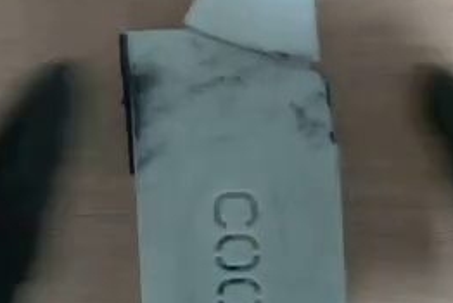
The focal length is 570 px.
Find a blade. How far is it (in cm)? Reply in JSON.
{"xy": [239, 184], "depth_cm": 12.2}
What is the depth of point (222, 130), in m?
0.123
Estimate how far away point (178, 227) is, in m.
0.120
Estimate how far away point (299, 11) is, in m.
0.133
